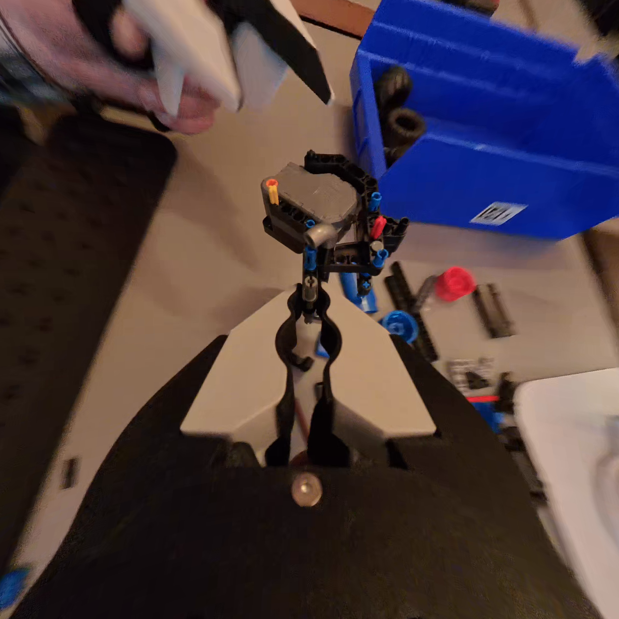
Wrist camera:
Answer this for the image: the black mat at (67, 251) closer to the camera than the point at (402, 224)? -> No
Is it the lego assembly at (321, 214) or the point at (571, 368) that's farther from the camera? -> The point at (571, 368)
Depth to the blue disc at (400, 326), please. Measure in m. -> 0.23 m
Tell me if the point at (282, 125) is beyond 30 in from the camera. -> No
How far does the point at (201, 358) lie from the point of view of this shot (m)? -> 0.08 m
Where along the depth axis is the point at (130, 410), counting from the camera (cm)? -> 18 cm
